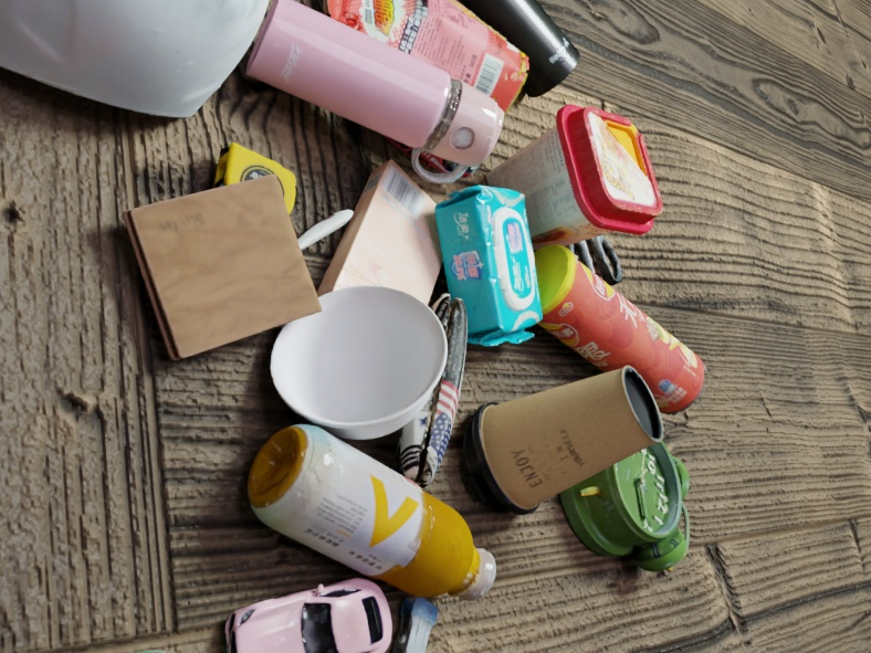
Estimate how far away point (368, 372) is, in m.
0.662
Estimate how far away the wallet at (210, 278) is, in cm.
66.0
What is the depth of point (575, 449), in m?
0.739
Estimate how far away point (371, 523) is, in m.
0.635
